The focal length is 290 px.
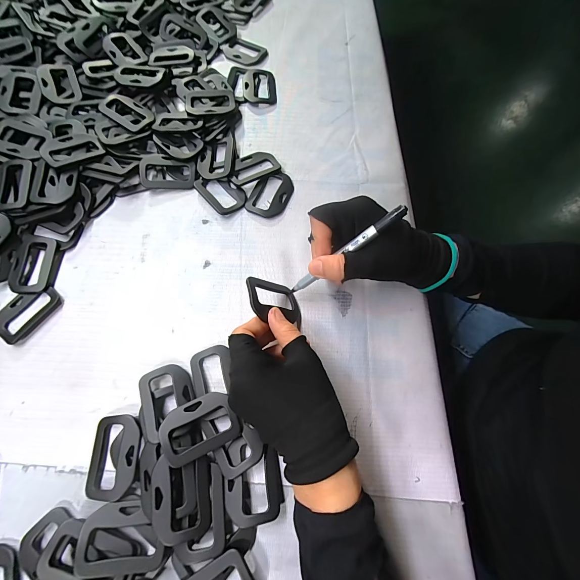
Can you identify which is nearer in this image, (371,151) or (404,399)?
(404,399)

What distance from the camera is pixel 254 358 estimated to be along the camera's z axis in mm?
201

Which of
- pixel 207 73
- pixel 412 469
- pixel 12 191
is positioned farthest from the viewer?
pixel 207 73

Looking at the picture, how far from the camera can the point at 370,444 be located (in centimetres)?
24.2

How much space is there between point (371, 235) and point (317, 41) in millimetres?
371

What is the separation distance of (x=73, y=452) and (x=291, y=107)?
1.438 ft

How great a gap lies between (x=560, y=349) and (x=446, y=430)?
124 millimetres

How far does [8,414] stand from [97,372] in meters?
0.079

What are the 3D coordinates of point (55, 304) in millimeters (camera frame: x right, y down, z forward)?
(-235, 14, 291)

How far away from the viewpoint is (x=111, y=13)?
408 millimetres

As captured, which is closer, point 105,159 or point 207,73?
point 105,159

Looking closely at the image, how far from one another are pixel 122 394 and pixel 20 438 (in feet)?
0.290

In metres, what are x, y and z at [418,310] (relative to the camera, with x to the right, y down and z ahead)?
(0.125, 0.020, 0.284)

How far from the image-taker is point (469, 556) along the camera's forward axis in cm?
21.6

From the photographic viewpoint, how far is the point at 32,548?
218 millimetres

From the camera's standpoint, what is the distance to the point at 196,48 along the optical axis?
15.72 inches

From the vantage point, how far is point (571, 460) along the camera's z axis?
0.213 metres

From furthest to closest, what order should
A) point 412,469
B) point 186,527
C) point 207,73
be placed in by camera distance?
point 207,73 → point 412,469 → point 186,527

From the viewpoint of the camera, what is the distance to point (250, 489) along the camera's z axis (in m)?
0.233

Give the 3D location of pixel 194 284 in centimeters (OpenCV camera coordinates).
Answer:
(-9.8, -0.5, 29.6)

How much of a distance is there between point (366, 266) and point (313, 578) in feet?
0.687

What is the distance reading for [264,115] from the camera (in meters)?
0.373

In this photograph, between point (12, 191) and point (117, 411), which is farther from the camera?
point (12, 191)
